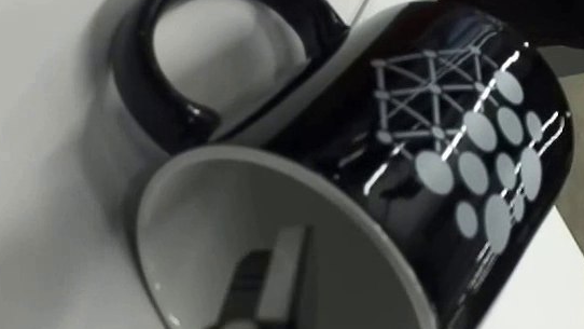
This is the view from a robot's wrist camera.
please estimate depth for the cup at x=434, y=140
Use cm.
Around 16.9 cm
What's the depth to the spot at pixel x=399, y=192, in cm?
Around 15.6 cm
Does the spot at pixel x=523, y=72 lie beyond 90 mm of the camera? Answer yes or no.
Yes
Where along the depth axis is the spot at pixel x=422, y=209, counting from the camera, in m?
Around 0.157 m
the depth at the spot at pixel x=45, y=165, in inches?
Around 7.7 in
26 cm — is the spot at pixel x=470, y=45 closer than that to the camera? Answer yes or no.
Yes
